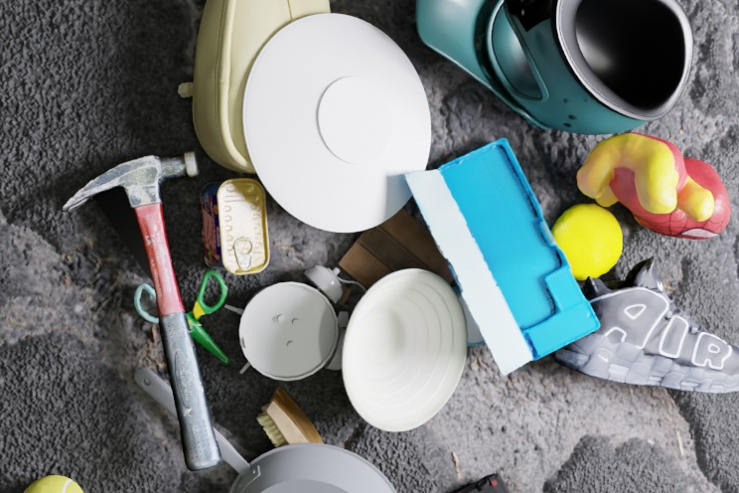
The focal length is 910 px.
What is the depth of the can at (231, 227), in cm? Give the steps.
Edges: (236, 178), (236, 275)
Physical span parallel to the image plane ~ 10.3 cm
Apparent span = 275 - 178 = 97 px
Depth = focal length * physical span / apparent span = 910 * 10.3 / 97 = 96.6 cm
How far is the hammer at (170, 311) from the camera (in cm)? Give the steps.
Edges: (166, 158), (192, 470)
Physical span parallel to the image plane ~ 32.4 cm
Apparent span = sqrt((192 - 166)**2 + (470 - 158)**2) = 313 px
Depth = focal length * physical span / apparent span = 910 * 32.4 / 313 = 94.2 cm
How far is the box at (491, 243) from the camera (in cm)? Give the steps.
Edges: (455, 159), (552, 353)
Physical span parallel to the image plane ~ 24.2 cm
Apparent span = sqrt((552 - 455)**2 + (353 - 159)**2) = 217 px
Depth = focal length * physical span / apparent span = 910 * 24.2 / 217 = 101.5 cm
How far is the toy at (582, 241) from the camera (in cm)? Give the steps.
Edges: (573, 206), (608, 271)
Physical span parallel to the image plane ~ 9.0 cm
Apparent span = sqrt((608 - 573)**2 + (271 - 206)**2) = 74 px
Depth = focal length * physical span / apparent span = 910 * 9.0 / 74 = 110.7 cm
